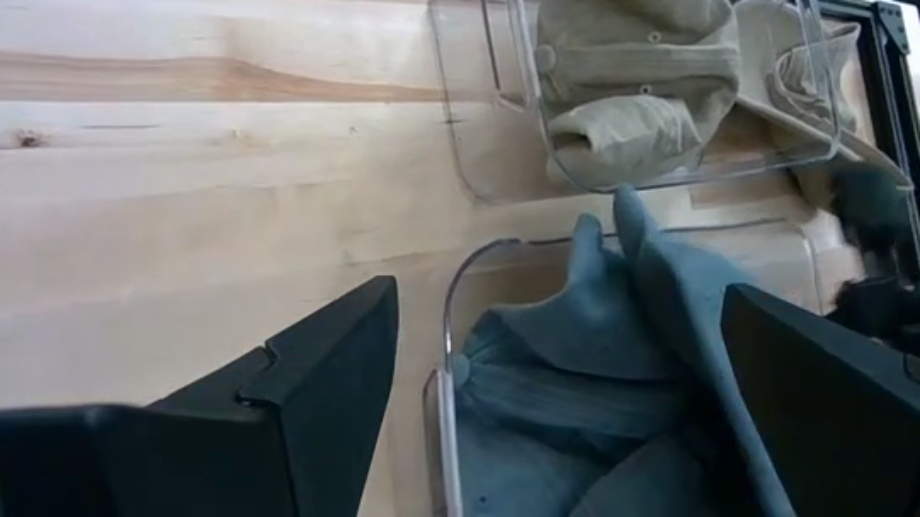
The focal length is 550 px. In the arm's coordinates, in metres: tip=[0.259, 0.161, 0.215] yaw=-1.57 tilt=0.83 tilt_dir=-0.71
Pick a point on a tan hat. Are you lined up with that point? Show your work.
Tan hat: at (640, 50)
Spot straight below the gripper: (311, 335)
Gap right in the picture ~ 0.146 m
Gap up in the picture ~ 0.163 m
Picture right, in the arm's axes = (cos(yaw), sin(yaw)) = (cos(-1.57), sin(-1.57)) = (0.001, -1.000)
Picture up, in the arm's axes = (-sin(yaw), cos(yaw)) = (1.000, 0.001)
Move = gap right * picture right + gap up * picture up = 0.146 * (0.001, -1.000) + 0.163 * (1.000, 0.001) = (0.163, -0.146) m
New position = tip + move = (0.259, 0.161) + (0.163, -0.146) = (0.422, 0.015) m
Distance to move = sqrt(0.163**2 + (-0.146)**2) = 0.219 m
Lined up (within 0.02 m)? 0.219 >= 0.02, so no
